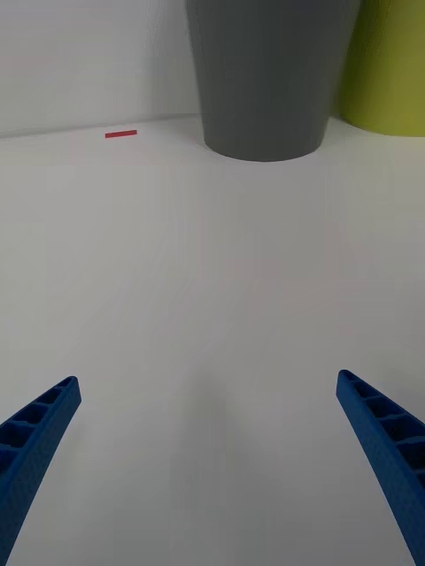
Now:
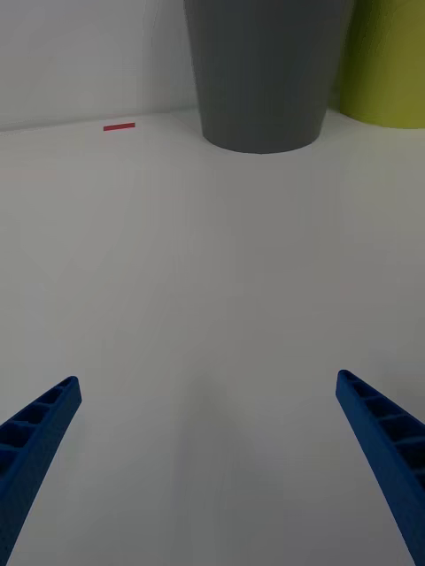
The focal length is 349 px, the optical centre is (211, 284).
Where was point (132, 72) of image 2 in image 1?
[133, 80]
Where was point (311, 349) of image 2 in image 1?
[318, 363]
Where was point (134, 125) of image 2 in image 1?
[135, 132]
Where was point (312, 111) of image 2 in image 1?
[315, 119]
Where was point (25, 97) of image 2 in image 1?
[26, 104]
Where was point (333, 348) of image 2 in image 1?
[341, 362]
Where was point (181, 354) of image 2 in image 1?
[184, 367]
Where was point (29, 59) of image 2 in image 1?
[31, 66]
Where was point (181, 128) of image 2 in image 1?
[182, 135]
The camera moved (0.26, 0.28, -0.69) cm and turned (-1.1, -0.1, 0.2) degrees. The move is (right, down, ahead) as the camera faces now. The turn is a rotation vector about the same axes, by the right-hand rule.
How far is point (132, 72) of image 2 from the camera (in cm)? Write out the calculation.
Match in image 1: (133, 80)
Lens distortion: small
Corrected for the turn = (133, 80) rotated by (1.1, 0.1, -0.2) degrees = (132, 71)
Parallax in y = 71 − 72 = -1 px, too small to triangulate
Depth ≈ 49.3 cm
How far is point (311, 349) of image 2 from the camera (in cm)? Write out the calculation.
Match in image 1: (318, 363)
Lens distortion: small
Corrected for the turn = (318, 363) rotated by (1.1, 0.1, -0.2) degrees = (318, 356)
Parallax in x = 318 − 311 = 7 px, too small to triangulate
Depth ≈ 20.8 cm
